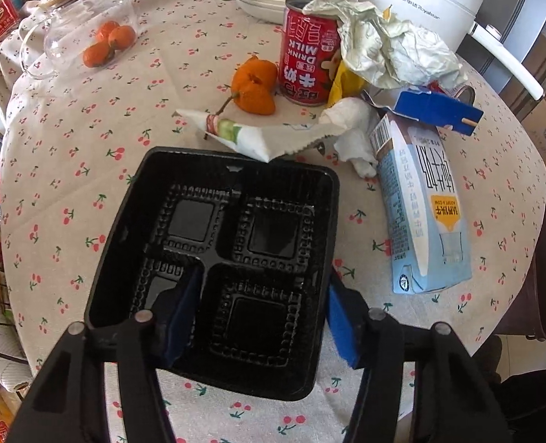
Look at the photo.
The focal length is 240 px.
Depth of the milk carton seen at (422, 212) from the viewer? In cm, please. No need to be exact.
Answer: 12 centimeters
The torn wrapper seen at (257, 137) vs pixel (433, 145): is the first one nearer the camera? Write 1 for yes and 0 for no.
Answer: 1
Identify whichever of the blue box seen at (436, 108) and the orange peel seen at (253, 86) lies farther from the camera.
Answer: the orange peel
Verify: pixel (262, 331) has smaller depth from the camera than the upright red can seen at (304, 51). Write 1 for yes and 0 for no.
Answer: 1
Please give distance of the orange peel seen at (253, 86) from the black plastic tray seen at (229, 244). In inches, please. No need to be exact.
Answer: 4 inches
